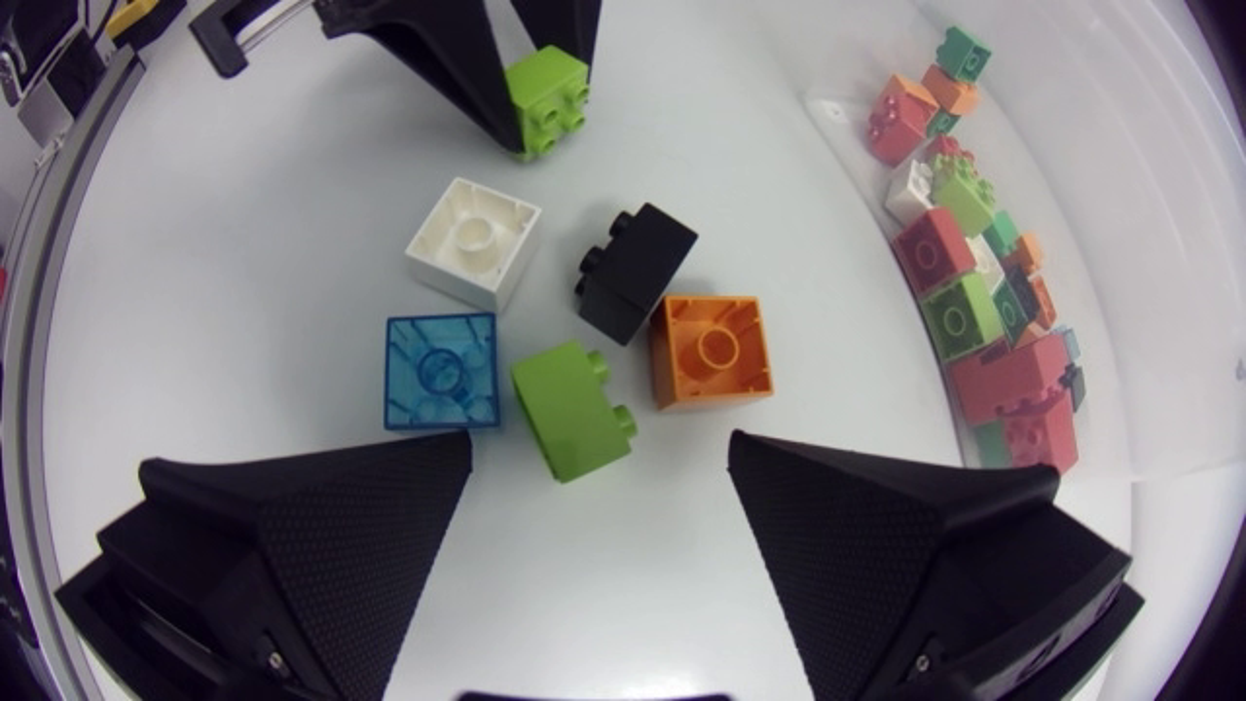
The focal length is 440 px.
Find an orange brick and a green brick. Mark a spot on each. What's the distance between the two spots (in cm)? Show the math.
Orange brick: pixel (715, 347), depth ~ 13.5 cm
Green brick: pixel (575, 411), depth ~ 10.6 cm
Gap across the image ~ 4.4 cm
Depth gap = 13.5 - 10.6 = 2.9 cm
Distance = sqrt(gap across the image**2 + depth gap**2) = sqrt(4.4**2 + 2.9**2) = 5.3 cm
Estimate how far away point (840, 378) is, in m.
0.155
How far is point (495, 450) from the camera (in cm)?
12.8
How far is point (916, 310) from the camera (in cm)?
17.4
